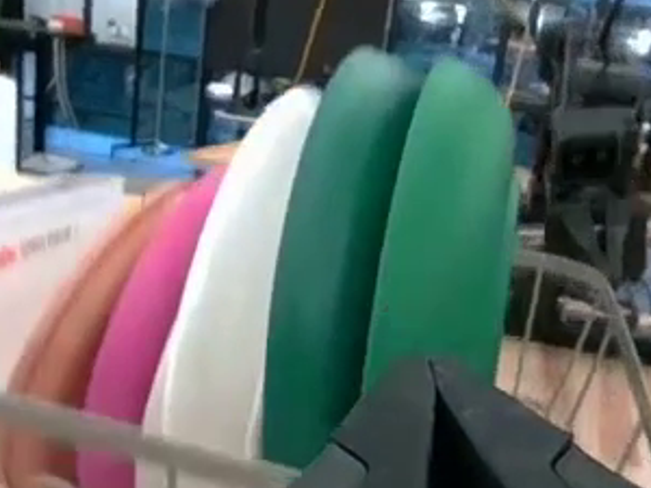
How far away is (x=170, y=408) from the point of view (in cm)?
26.4

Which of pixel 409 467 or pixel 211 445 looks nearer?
pixel 409 467

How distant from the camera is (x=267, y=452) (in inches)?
9.44

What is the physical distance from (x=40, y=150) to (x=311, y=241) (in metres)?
4.829

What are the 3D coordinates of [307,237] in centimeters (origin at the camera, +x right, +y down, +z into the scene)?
(-0.6, -0.2, 24.8)

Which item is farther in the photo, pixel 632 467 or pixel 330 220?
pixel 632 467

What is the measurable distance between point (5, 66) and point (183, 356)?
4320 millimetres

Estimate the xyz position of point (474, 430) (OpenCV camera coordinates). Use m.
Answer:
(0.016, 0.021, 0.076)

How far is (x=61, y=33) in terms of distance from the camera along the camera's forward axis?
443.1 centimetres

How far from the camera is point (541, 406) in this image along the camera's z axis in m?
0.569

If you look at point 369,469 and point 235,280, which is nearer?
point 369,469

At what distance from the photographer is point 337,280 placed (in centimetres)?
24.2

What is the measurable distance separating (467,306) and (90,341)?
174mm

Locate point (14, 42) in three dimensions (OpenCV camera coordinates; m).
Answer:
(-1.756, -1.138, 4.079)

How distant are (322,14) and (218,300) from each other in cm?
426.5

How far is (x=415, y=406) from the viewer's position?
8.3 centimetres

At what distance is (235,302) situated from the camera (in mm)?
268

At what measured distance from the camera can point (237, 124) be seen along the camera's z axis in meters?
4.216

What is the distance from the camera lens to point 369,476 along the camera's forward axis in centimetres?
6.6

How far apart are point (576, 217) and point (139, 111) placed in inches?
172.51

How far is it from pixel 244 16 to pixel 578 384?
4.129m

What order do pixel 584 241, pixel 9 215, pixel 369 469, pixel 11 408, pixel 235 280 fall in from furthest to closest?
pixel 584 241, pixel 9 215, pixel 235 280, pixel 11 408, pixel 369 469

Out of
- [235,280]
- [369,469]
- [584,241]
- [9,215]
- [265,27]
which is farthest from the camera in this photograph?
[265,27]
